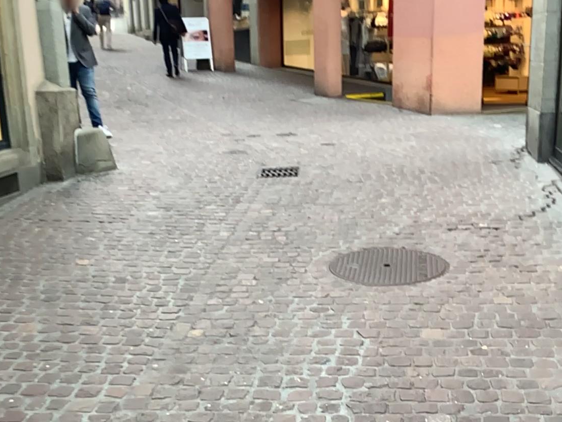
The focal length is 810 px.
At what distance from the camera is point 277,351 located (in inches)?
144

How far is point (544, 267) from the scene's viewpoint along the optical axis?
178 inches

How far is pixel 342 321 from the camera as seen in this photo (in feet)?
13.0

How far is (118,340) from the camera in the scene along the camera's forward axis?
12.6ft

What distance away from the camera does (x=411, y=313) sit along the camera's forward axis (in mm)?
3994

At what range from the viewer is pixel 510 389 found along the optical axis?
10.3 feet
